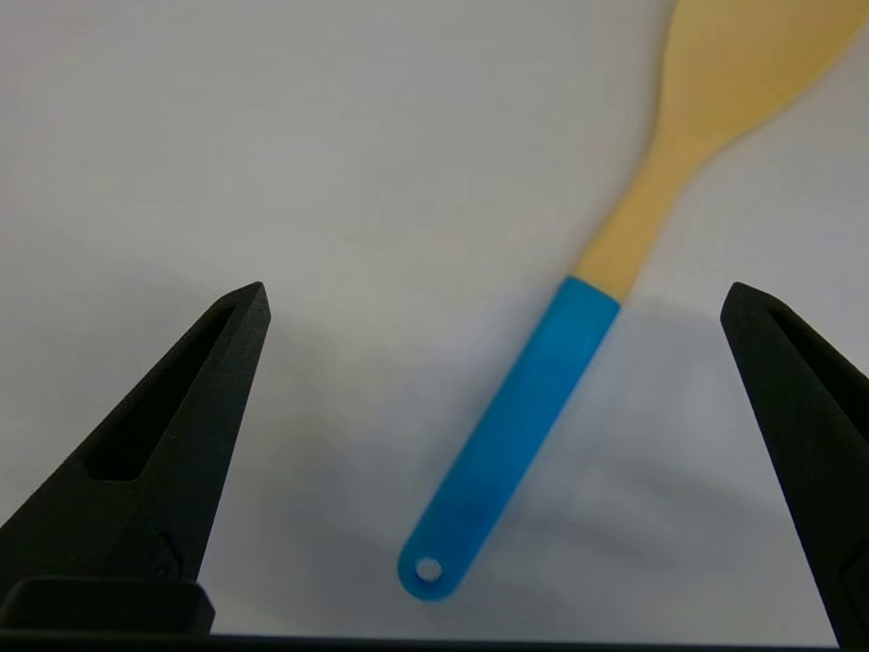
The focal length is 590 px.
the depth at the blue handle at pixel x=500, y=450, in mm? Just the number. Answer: 156
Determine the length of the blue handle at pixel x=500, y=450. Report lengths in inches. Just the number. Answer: 4
